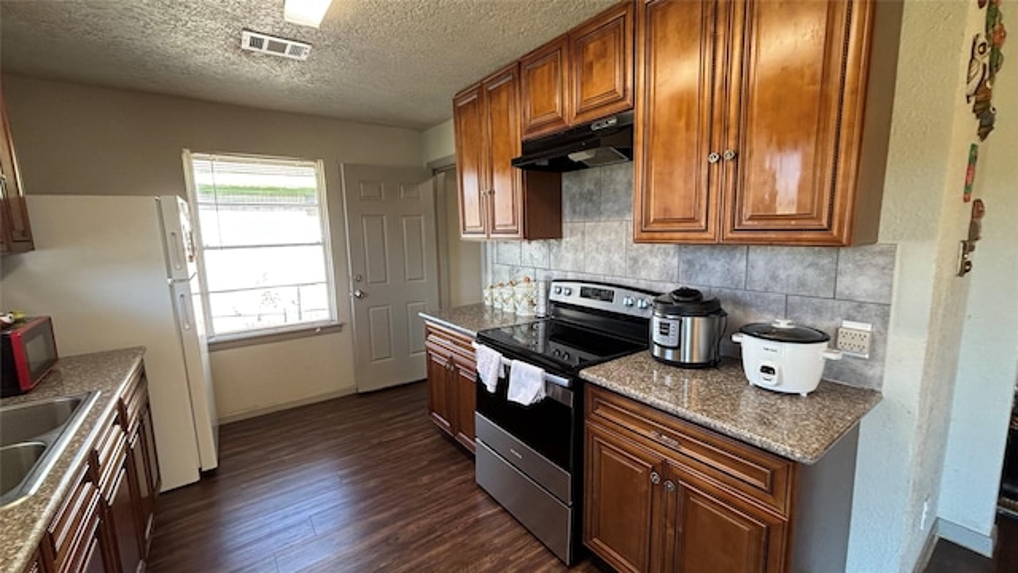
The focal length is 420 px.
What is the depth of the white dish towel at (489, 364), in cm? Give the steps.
Opposite edges: (484, 345), (491, 393)
Real span ~ 26.0 cm
Apparent span = sqrt((491 - 484)**2 + (393 - 345)**2) = 49 px
Depth = focal length * real span / apparent span = 420 * 26.0 / 49 = 222.9 cm
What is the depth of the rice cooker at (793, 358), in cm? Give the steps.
Opposite edges: (737, 331), (841, 359)
Real span ~ 35.7 cm
Apparent span = sqrt((841 - 737)**2 + (359 - 331)**2) = 108 px
Depth = focal length * real span / apparent span = 420 * 35.7 / 108 = 138.8 cm
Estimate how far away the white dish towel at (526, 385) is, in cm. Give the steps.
Opposite edges: (525, 362), (526, 406)
Real span ~ 20.3 cm
Apparent span = sqrt((526 - 525)**2 + (406 - 362)**2) = 44 px
Depth = focal length * real span / apparent span = 420 * 20.3 / 44 = 193.8 cm
